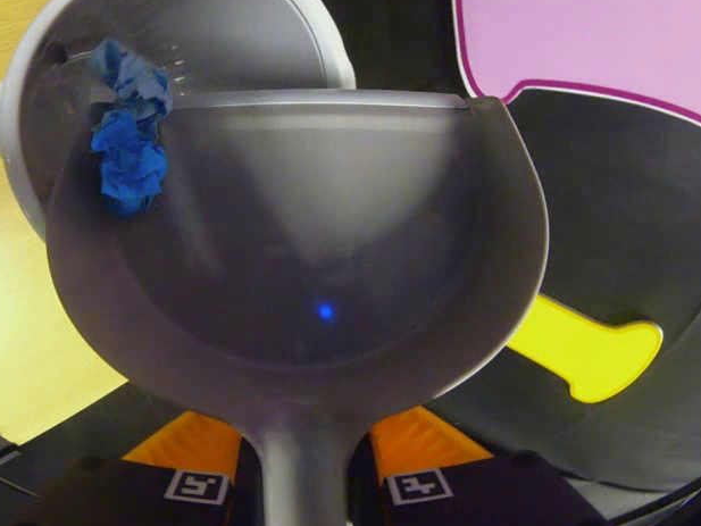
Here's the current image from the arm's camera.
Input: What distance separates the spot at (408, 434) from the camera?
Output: 104 mm
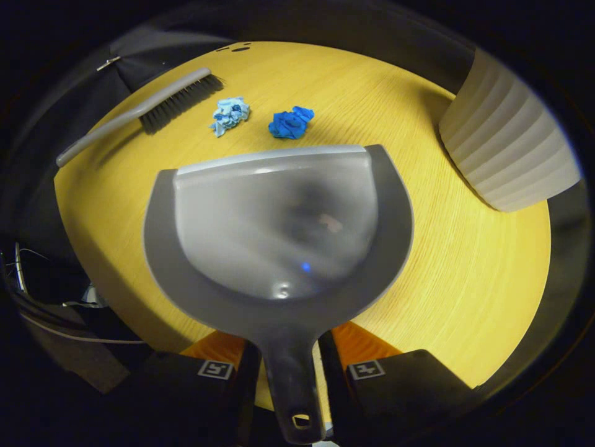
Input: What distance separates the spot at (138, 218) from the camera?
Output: 165 mm
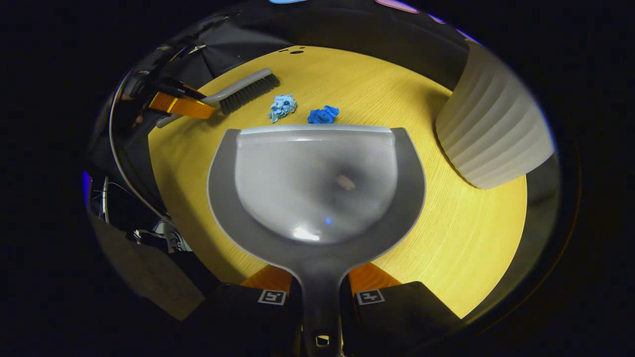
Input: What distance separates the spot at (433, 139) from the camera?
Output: 212 mm
